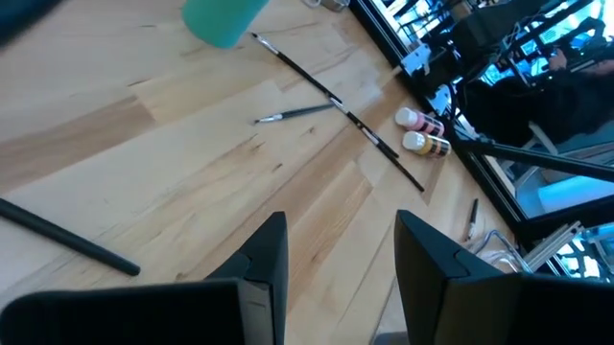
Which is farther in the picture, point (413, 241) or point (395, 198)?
point (395, 198)

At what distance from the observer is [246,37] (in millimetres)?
350

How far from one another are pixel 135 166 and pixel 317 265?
168 mm

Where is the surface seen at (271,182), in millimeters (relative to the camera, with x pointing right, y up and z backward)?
(-34, -6, -286)

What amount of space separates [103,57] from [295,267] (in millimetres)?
223

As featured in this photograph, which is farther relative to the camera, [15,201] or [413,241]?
[15,201]

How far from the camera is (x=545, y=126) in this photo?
1785mm

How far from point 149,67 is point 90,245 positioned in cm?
15.1

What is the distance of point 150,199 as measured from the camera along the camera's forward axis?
0.694 ft

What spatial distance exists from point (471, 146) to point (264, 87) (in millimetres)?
444

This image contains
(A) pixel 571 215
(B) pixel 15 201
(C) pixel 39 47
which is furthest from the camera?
(A) pixel 571 215

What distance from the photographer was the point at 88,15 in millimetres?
239

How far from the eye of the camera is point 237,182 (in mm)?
262

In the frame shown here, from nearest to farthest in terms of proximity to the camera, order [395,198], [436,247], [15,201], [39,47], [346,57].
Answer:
[436,247]
[15,201]
[39,47]
[395,198]
[346,57]

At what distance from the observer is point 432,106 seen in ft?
1.897

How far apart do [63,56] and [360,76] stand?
0.378 m

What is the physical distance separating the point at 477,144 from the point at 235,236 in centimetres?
52.3

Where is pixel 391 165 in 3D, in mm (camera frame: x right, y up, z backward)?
(116, 14, -435)

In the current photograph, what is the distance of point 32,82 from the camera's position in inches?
7.69

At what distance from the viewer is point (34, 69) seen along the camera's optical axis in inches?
7.84

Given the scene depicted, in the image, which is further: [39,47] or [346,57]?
[346,57]

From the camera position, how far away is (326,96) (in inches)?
15.87

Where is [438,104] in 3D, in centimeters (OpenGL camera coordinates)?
(24.5, 13.3, -58.4)
